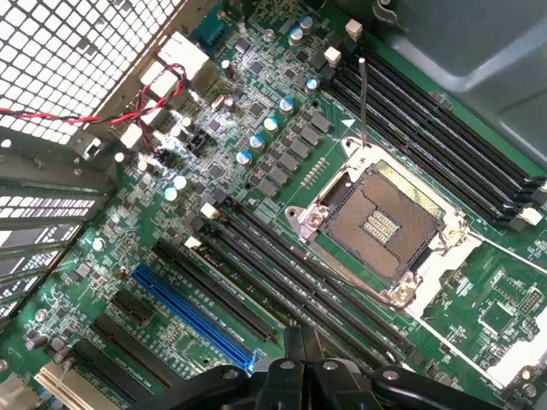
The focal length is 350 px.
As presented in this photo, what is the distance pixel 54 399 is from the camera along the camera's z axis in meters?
0.211

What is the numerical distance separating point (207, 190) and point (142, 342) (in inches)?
4.16

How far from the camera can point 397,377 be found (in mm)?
97

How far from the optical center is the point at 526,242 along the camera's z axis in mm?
212

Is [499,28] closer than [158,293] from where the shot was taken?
Yes

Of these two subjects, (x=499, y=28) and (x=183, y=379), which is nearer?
(x=499, y=28)

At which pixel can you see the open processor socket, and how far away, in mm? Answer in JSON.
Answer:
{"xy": [381, 223], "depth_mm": 215}

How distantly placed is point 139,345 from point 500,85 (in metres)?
0.259

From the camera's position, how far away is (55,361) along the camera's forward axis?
0.680 ft

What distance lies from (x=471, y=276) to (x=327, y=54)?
16.1cm

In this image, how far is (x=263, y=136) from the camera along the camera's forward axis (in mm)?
218

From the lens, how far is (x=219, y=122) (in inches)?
8.59

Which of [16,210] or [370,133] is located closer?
[16,210]

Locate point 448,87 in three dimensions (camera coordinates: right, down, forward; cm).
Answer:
(10.8, -7.3, 21.2)

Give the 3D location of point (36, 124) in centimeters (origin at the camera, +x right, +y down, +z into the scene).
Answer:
(-10.8, -3.7, 15.6)

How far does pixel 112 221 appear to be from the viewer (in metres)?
0.220

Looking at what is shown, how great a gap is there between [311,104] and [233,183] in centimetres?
7.0

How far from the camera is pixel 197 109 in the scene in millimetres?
220
